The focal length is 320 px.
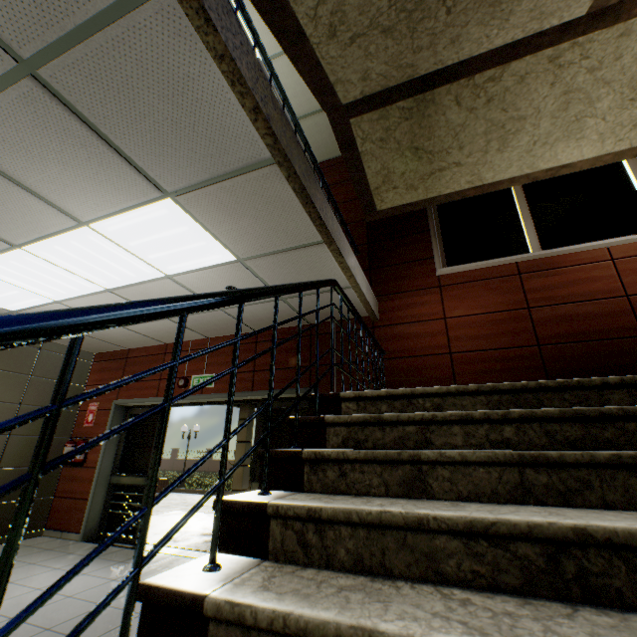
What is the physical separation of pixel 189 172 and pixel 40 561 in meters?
5.49

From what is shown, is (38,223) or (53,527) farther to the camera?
(53,527)

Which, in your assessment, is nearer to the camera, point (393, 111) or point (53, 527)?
point (393, 111)

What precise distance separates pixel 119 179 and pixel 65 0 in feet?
3.61

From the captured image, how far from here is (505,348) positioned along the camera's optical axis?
4.00m

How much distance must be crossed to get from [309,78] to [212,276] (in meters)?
2.25

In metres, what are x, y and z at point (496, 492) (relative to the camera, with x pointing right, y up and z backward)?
(0.64, -0.63, -1.15)

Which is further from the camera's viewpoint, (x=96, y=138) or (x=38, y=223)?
(x=38, y=223)

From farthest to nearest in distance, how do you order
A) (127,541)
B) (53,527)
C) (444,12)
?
(53,527) > (127,541) > (444,12)

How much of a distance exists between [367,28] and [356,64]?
1.34ft

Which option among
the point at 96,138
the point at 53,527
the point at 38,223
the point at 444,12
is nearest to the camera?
the point at 96,138

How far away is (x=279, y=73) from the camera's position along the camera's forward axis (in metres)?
4.93

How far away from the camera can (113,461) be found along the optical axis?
5.89 m

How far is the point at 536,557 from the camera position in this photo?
84 cm

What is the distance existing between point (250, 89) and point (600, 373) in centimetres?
439

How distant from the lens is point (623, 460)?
104cm

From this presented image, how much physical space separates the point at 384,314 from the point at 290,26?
134 inches

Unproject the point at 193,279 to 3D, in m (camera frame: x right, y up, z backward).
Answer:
(-1.50, 0.47, -3.82)

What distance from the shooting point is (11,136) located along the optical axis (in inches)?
82.7

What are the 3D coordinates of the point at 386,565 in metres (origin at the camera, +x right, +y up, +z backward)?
(0.20, -0.74, -0.95)

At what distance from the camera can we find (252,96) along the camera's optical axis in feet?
5.78

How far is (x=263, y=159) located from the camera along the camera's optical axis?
7.38 feet

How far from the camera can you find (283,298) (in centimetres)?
430
